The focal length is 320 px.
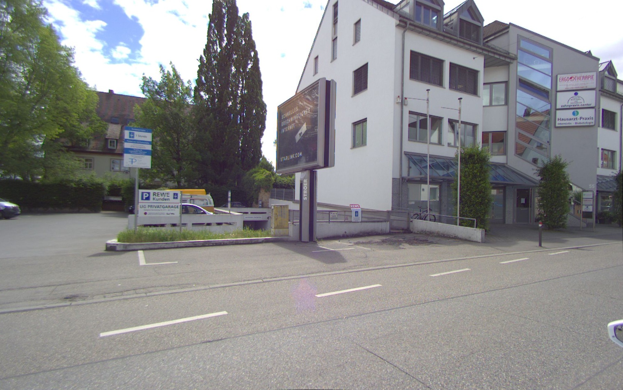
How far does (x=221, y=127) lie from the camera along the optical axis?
40959 mm

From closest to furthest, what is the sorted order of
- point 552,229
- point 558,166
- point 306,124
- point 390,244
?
point 390,244 < point 306,124 < point 552,229 < point 558,166

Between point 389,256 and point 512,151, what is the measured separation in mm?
17110

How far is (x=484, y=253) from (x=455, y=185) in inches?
172

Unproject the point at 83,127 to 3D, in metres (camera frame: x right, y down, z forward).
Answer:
(-31.42, -9.17, 43.52)

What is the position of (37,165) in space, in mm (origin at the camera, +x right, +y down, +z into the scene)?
(-28016, -3113, 32355)

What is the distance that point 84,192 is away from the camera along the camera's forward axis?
32823 mm

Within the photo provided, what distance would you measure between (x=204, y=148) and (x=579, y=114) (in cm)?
3636

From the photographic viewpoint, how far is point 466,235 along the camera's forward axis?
12.5 meters

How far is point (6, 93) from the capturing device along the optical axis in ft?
103

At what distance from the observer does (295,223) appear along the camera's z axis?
11.9 m

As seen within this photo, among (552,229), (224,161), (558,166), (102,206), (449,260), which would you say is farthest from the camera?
(224,161)

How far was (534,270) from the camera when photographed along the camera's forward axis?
24.0 ft

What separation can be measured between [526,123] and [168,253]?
79.4ft

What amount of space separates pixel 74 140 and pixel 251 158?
85.2 feet

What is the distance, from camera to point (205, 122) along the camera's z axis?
40011 millimetres

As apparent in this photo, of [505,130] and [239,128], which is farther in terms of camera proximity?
[239,128]

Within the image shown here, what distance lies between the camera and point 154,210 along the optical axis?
396 inches

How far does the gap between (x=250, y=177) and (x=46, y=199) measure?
19.9m

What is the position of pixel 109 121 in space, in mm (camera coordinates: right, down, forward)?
(-34600, -12401, 54097)

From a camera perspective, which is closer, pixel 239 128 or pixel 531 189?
pixel 531 189

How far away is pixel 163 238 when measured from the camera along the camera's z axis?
385 inches

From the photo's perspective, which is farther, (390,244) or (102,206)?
(102,206)
